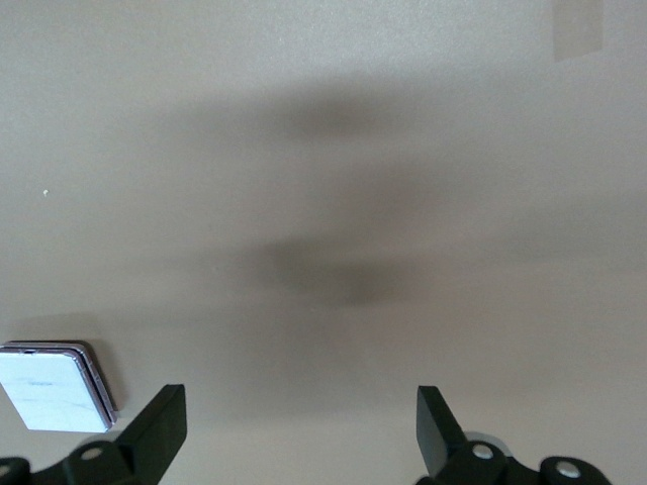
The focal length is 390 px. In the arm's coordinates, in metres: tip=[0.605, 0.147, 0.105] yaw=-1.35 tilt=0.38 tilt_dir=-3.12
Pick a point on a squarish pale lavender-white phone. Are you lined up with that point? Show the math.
Squarish pale lavender-white phone: pixel (52, 386)
Going straight down, the gripper lands at: (323, 264)
Error right in the picture ≈ -0.217 m
Error up in the picture ≈ -0.102 m
Picture right, in the arm's axes = (cos(yaw), sin(yaw)) = (cos(-1.35), sin(-1.35)) = (0.219, -0.976)
Picture up, in the arm's axes = (-sin(yaw), cos(yaw)) = (0.976, 0.219)
Move = error right × picture right + error up × picture up = -0.217 × (0.219, -0.976) + (-0.102) × (0.976, 0.219) = (-0.147, 0.189) m
Target = tip + move = (0.605, 0.147) + (-0.147, 0.189) = (0.458, 0.336) m
Distance to move = √((-0.147)² + 0.189²) = 0.239 m
Lined up (within 0.02 m)? 0.239 ≥ 0.02, so no
